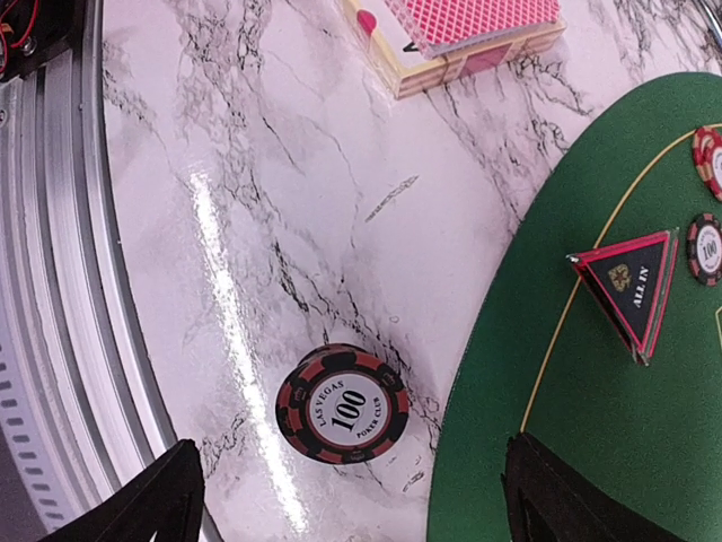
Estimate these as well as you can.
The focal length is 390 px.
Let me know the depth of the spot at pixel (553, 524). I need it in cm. Roughly 6.7 cm.
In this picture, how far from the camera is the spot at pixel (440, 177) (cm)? Roughly 15.5 cm.
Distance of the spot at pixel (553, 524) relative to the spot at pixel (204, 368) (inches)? Roughly 5.5 in.
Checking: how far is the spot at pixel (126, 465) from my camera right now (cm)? Roughly 15.5 cm.
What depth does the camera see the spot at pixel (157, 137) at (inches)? Roughly 6.1 in.
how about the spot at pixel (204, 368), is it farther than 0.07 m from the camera Yep.
